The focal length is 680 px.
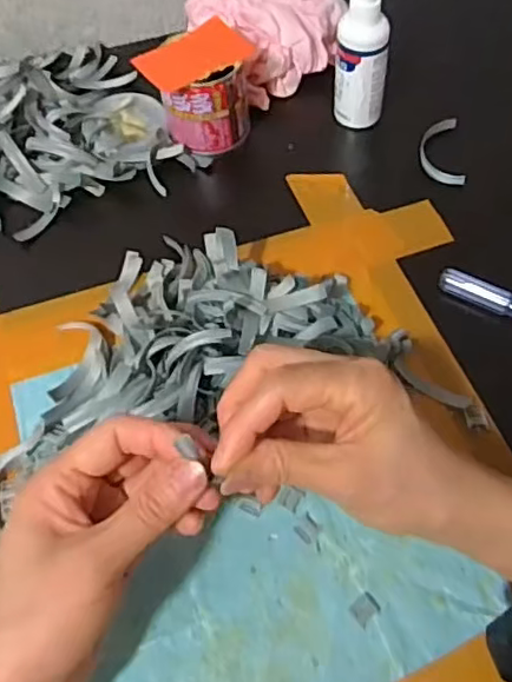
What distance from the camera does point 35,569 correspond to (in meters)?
0.301

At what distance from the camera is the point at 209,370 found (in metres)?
0.411

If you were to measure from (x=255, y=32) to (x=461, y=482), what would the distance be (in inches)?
16.05

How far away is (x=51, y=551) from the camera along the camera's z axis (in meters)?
0.302

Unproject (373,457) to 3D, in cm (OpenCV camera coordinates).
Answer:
(5.5, 5.0, 31.1)

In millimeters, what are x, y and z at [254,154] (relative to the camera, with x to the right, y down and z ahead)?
(2, -167, 586)

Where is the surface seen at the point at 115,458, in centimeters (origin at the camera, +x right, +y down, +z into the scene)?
(-6.1, 5.0, 32.7)

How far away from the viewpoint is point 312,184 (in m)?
0.513

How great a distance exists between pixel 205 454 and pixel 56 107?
1.161 ft

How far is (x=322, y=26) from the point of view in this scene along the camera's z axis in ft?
1.774

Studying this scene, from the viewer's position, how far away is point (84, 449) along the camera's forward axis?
12.69 inches

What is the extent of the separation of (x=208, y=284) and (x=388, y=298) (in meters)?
0.122

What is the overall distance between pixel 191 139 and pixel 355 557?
12.92 inches

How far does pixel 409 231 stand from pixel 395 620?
0.844ft

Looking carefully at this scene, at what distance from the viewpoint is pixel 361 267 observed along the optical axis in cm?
47.4

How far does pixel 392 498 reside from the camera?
12.22 inches

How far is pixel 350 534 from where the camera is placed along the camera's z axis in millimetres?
387
